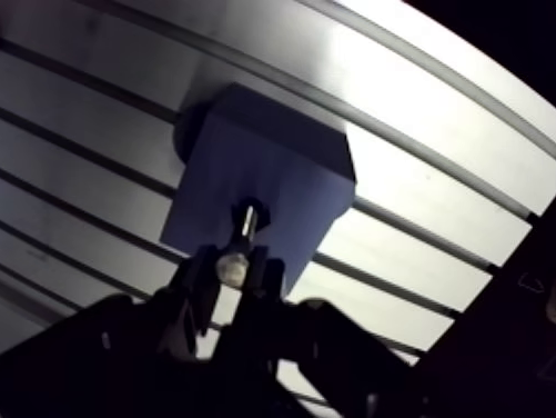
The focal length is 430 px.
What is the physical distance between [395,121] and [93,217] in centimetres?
22.5

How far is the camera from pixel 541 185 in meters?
0.254

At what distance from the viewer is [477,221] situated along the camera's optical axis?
0.271 metres

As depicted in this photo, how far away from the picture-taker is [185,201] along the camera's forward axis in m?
0.200

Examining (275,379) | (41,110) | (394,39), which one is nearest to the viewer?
(275,379)

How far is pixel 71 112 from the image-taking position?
25.8 cm

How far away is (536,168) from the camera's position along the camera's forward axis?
0.248 meters

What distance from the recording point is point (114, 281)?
326 mm

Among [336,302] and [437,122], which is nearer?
[437,122]

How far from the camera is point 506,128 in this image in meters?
0.239

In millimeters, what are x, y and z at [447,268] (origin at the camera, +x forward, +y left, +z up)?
(292, -124, -43)

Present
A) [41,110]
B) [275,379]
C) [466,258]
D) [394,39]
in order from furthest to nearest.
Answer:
[466,258] → [41,110] → [394,39] → [275,379]

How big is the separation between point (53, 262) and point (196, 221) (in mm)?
193

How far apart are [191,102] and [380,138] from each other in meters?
0.116

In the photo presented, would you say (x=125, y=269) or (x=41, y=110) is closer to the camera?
(x=41, y=110)

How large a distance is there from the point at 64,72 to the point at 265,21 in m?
0.138

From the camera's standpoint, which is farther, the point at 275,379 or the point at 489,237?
the point at 489,237

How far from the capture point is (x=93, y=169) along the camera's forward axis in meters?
0.276

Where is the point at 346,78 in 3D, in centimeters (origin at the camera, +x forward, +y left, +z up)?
(23.5, -3.9, 7.5)

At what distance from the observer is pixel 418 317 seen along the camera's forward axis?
0.316m

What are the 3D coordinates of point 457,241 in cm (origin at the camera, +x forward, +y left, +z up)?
(28.0, -12.6, -2.3)

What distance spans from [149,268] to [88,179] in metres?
0.082

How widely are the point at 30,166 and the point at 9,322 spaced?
0.175 metres
